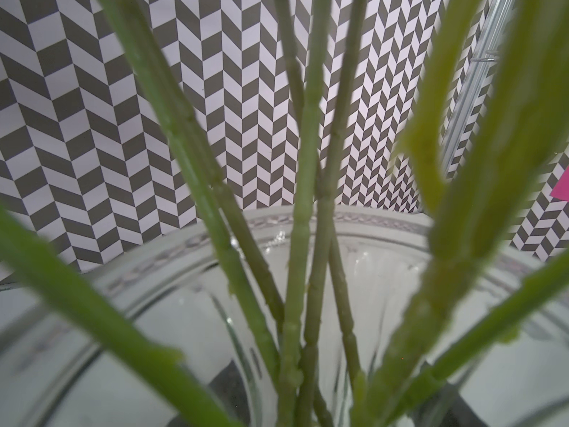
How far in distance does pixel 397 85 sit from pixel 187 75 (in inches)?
16.34

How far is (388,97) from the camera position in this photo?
0.504 metres

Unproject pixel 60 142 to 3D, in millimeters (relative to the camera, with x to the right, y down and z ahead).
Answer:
(-256, -77, 302)

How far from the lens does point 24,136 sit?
28.4 cm

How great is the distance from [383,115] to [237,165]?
34.2 centimetres

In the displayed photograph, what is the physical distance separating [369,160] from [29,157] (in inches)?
22.04

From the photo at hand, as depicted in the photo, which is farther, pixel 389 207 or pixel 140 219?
pixel 389 207

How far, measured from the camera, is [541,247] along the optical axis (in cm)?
52.2

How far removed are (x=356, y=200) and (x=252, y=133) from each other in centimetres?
31.8

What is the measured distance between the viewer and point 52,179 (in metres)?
0.311

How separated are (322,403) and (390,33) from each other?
554 millimetres

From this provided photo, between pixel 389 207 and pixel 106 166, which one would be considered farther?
pixel 389 207

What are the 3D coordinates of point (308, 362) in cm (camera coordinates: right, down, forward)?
(1.1, 5.9, 10.1)

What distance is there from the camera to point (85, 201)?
0.338m

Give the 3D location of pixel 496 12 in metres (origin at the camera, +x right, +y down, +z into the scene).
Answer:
(0.490, -0.437, 0.523)

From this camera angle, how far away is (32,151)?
29.2 cm

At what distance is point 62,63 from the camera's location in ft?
0.907

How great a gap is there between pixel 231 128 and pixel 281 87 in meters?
0.104

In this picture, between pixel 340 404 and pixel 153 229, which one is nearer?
pixel 340 404

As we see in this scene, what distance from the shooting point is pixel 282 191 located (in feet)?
1.608

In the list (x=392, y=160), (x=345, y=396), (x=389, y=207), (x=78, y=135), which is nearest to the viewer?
(x=345, y=396)

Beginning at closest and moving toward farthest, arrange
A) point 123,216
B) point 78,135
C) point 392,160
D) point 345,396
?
point 345,396, point 78,135, point 123,216, point 392,160

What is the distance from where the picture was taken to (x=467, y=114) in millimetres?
617
